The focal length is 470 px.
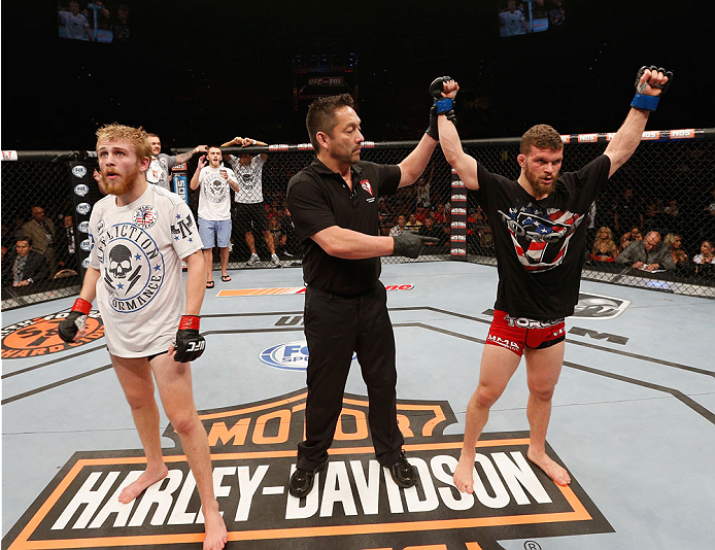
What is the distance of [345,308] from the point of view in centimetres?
203

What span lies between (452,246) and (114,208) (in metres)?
5.79

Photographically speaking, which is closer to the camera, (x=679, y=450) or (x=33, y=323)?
(x=679, y=450)

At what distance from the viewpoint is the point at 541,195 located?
6.30 feet

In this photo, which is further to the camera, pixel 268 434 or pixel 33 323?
pixel 33 323

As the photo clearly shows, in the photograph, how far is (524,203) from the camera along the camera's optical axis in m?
1.92

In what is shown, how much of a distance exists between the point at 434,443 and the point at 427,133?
157cm

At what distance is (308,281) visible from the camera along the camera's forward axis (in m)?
2.08

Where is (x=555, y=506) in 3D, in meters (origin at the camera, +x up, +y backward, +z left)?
(-0.97, -1.96, -0.83)

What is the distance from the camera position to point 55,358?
363cm

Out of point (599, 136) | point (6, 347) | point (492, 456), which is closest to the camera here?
point (492, 456)

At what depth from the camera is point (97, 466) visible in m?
2.28

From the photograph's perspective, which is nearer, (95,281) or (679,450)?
(95,281)

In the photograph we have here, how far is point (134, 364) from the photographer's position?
1907mm

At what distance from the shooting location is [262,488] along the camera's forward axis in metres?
2.12

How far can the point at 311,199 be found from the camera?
1907 millimetres

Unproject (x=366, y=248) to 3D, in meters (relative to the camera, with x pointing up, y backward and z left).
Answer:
(0.10, -1.81, -0.03)

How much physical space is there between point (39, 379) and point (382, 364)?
2.63m

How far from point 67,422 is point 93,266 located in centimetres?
134

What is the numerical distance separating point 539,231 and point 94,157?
5631 mm

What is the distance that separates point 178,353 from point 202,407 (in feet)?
4.27

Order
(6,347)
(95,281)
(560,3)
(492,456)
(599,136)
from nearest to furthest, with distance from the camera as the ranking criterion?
(95,281) < (492,456) < (6,347) < (599,136) < (560,3)

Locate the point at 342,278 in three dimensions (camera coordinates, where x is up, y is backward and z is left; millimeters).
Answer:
(-16, -2008, 64)
